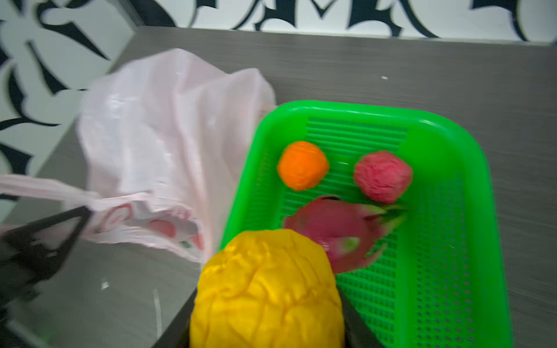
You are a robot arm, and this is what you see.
> Distance between the yellow-orange ball located at column 267, row 288 and the spot at pixel column 369, row 61 please
(a) 118mm (b) 238mm (c) 58mm (d) 482mm
d
> Where along the depth axis is the yellow-orange ball located at column 267, row 288, counting from the camera?
(a) 90mm (b) 61mm (c) 133mm (d) 42mm
b
> Find the depth of the spot at pixel column 299, row 163.
(a) 118mm (b) 279mm (c) 182mm (d) 428mm
b
